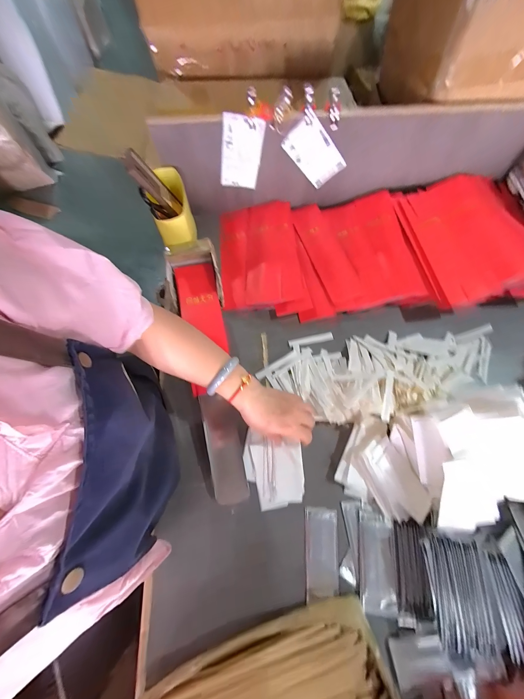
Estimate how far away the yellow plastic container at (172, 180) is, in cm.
54.6
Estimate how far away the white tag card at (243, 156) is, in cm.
53.2
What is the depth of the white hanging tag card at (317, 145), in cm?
54.2
